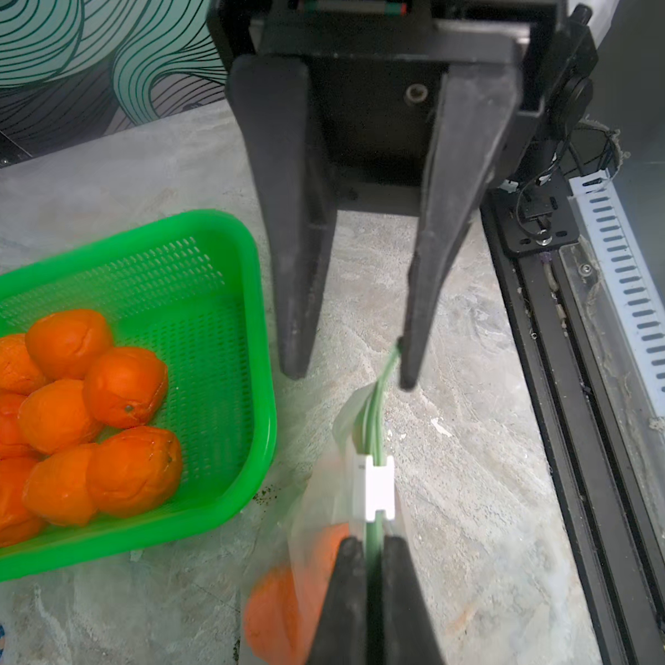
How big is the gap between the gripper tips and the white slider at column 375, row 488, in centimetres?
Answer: Approx. 1.6 centimetres.
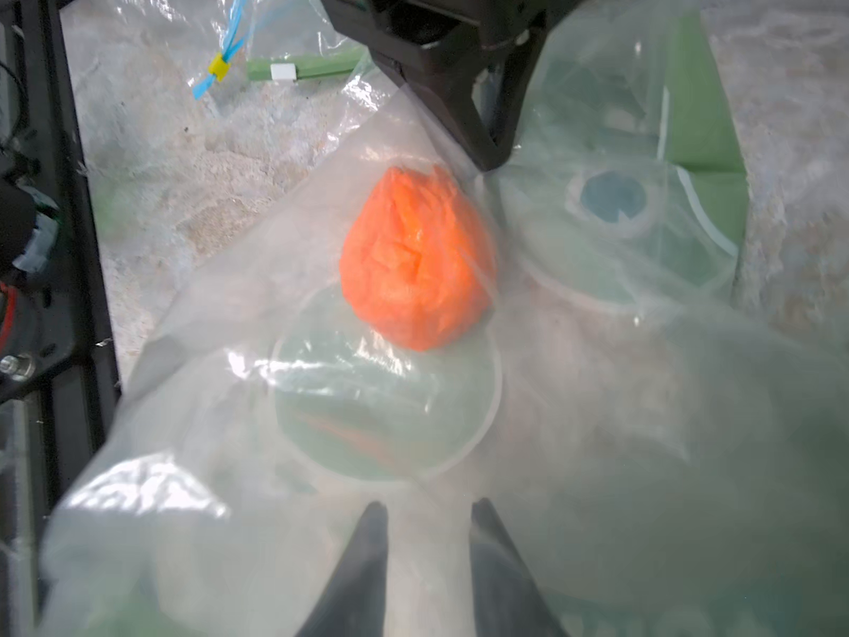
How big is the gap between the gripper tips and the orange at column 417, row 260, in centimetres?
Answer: Approx. 7.8 centimetres.
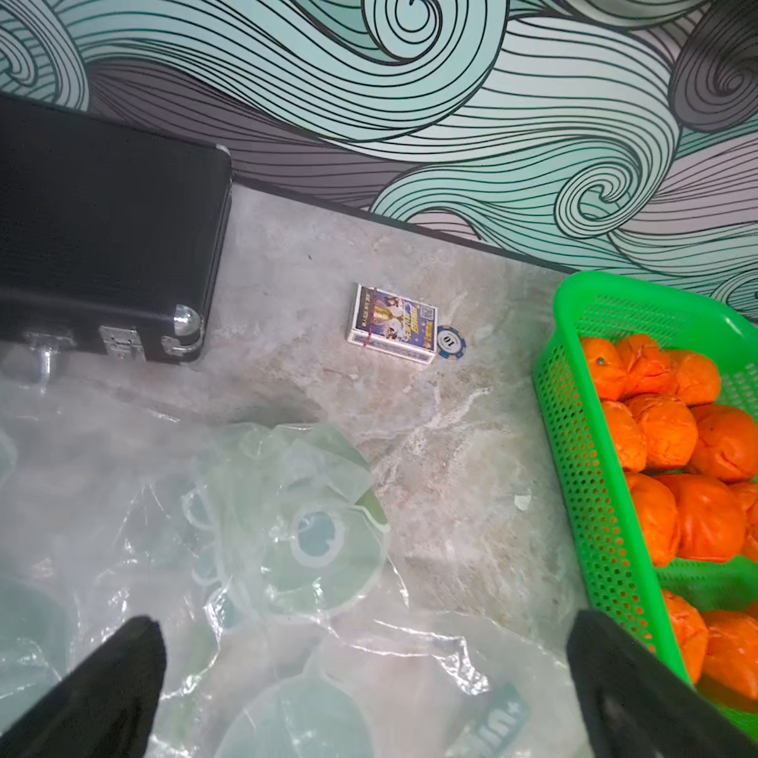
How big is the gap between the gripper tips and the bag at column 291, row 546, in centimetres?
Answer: Approx. 23.4 centimetres.
